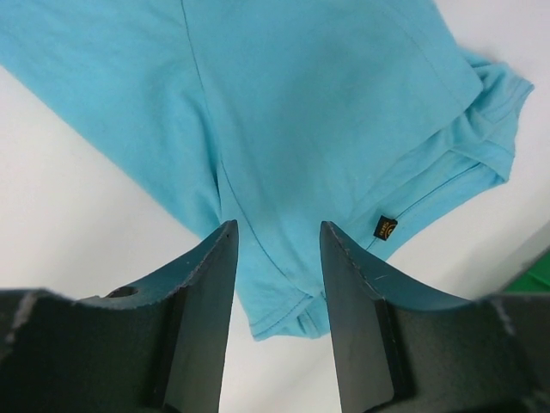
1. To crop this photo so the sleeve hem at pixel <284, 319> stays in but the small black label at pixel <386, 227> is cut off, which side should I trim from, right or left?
Right.
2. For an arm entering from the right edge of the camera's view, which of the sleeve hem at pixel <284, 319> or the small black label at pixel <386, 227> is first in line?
The small black label.
